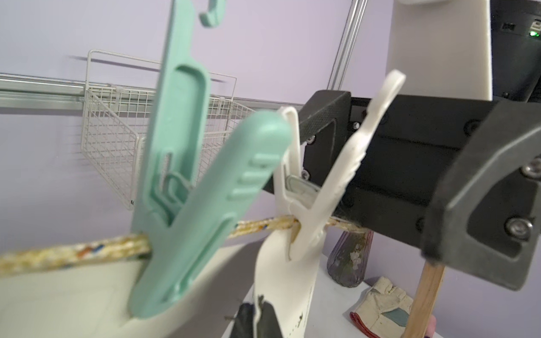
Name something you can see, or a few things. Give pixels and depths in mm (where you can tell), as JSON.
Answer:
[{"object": "white clothespin", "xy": [339, 175], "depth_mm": 99}, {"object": "green clothespin", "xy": [176, 171]}, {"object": "string", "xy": [35, 260]}, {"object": "hanging postcard", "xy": [288, 294], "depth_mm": 123}]

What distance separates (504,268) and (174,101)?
12.5cm

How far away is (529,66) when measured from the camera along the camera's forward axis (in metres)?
0.18

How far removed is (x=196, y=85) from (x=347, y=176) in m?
0.06

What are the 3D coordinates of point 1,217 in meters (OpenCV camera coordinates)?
(-0.346, 0.058, 0.354)

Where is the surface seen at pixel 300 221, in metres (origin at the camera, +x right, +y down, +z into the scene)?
(0.011, 0.019, 0.111)

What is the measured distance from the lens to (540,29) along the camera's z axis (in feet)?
0.57

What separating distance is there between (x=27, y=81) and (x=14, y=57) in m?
0.03

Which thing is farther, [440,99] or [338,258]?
[338,258]

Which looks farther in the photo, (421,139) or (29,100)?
(29,100)

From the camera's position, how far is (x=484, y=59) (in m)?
0.13

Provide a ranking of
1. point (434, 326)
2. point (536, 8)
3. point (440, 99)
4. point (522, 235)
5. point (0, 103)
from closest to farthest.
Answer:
1. point (522, 235)
2. point (440, 99)
3. point (536, 8)
4. point (0, 103)
5. point (434, 326)

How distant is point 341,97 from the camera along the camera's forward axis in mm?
148

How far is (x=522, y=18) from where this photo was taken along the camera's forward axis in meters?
0.17

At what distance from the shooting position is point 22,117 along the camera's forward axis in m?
0.33

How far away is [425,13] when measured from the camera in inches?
5.43

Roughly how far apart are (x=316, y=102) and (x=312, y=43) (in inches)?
24.97

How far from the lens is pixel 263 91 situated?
63.6cm
